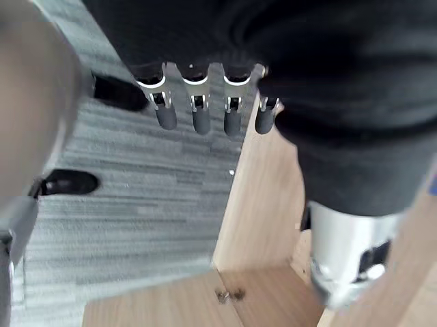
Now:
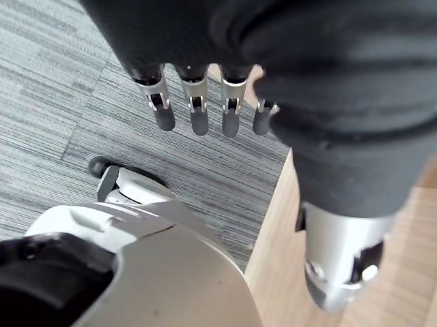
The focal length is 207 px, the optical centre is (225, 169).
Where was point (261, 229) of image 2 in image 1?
[246, 133]
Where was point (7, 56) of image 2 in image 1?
out of view
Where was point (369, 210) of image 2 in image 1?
on the gripper
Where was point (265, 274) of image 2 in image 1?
[252, 169]
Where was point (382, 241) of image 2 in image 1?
on the gripper
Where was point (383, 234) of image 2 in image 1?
on the gripper
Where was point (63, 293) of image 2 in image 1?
moved
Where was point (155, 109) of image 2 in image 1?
on the gripper
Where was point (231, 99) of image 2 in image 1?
on the gripper
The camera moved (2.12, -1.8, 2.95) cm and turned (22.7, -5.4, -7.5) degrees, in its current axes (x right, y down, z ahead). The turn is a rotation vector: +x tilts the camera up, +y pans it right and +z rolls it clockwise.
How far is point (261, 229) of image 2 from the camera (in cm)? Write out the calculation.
Same point in image 1: (246, 133)
Lens distortion: small
Without the rotation = (246, 133) rotated by (-22.7, 5.4, 7.5) degrees = (266, 221)
Disparity in y = 221 − 229 = -8 px, too small to triangulate
Depth ≈ 63.9 cm
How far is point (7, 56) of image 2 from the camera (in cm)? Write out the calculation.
Same point in image 1: out of view, so can't triangulate
Depth ≈ 47.0 cm
